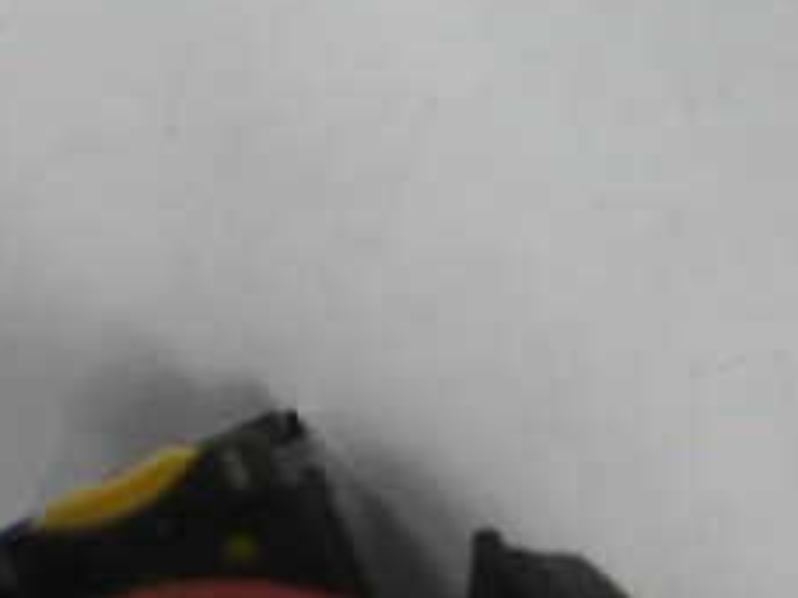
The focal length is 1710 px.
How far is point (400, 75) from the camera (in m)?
0.165
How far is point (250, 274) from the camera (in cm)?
16.4
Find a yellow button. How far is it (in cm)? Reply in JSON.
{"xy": [148, 480], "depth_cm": 12.6}
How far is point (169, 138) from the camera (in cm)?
16.4
